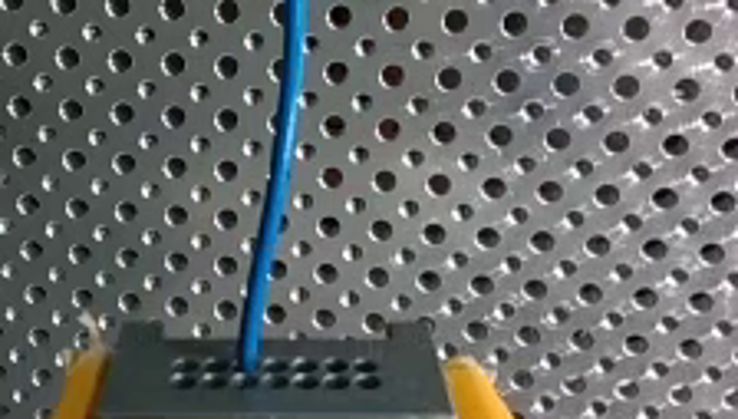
1. Is the point at (x=252, y=47) more distant from the camera than 90 centimeters?
No
2. Tell me how far into the scene the point at (x=116, y=80) sits, measured from the camera.
~36.4 centimeters
3. Quick one: depth of the point at (x=140, y=146)?
~37.3 centimeters
